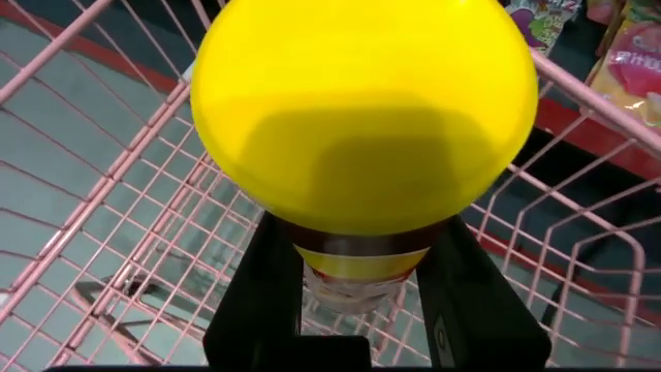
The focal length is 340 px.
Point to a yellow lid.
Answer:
(360,103)

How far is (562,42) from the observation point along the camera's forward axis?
0.465 m

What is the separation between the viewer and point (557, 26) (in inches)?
17.20

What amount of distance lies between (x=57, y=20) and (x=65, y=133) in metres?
0.310

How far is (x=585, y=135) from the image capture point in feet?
1.464

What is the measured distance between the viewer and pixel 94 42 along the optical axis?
2.605 ft

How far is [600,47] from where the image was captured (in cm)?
46.1

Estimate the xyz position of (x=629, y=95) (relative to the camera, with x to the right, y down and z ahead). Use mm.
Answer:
(385, -123, 429)

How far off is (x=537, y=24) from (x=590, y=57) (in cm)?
9.8

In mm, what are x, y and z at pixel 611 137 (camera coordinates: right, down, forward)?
(368, -70, 435)

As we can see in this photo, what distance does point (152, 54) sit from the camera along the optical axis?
774 millimetres

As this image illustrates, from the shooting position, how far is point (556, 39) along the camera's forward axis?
43.2 cm

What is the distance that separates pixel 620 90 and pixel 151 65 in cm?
86.0

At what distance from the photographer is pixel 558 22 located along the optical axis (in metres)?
0.439
